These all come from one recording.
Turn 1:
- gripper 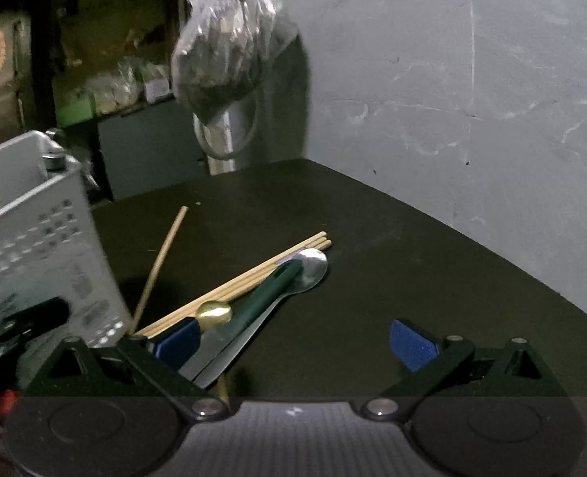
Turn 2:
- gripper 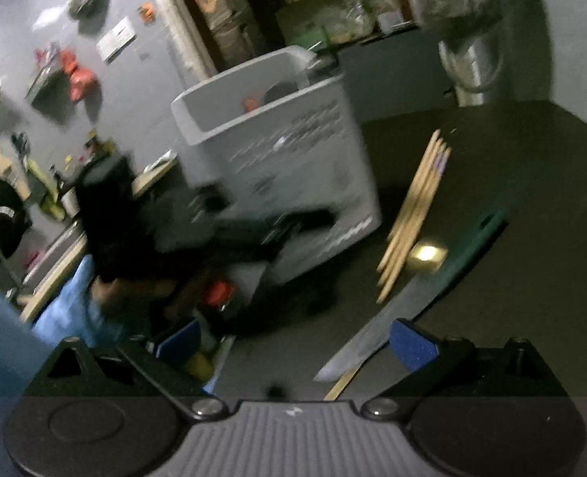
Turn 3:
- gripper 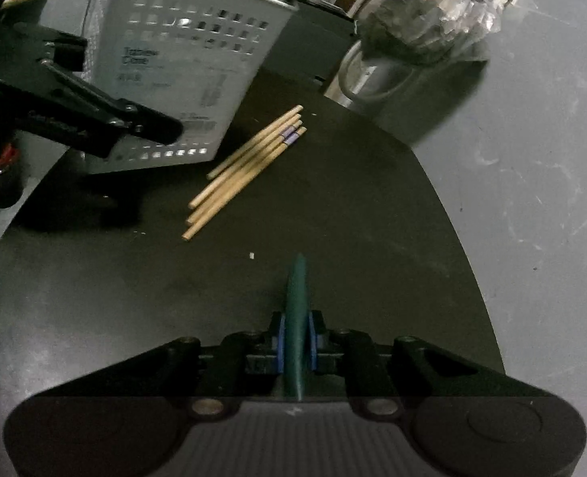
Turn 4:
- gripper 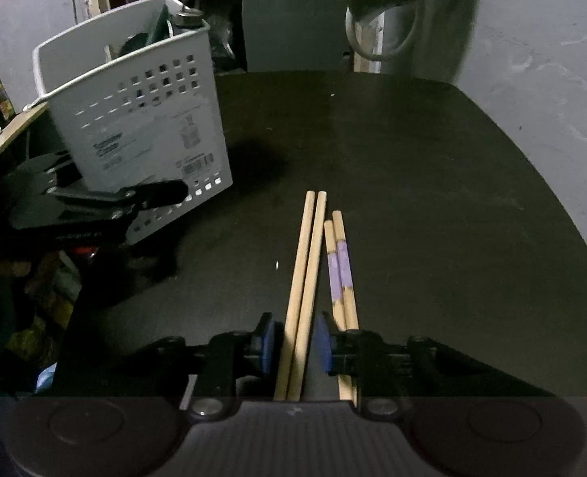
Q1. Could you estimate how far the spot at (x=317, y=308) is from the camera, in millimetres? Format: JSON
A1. {"answer_mm": 175}

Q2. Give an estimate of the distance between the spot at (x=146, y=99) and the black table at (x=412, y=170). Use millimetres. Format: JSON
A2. {"answer_mm": 233}

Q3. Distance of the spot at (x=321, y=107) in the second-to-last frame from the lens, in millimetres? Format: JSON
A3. {"answer_mm": 451}

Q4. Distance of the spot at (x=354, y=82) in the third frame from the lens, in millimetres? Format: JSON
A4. {"answer_mm": 713}

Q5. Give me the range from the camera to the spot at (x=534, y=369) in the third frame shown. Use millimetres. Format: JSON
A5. {"answer_mm": 240}

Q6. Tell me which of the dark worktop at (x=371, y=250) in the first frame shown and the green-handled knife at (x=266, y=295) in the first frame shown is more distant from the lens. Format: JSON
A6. {"answer": "dark worktop"}

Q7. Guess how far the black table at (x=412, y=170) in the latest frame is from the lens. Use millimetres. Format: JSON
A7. {"answer_mm": 266}

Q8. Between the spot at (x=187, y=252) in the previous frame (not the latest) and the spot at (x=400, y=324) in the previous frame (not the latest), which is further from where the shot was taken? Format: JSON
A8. {"answer": "spot at (x=400, y=324) in the previous frame (not the latest)"}

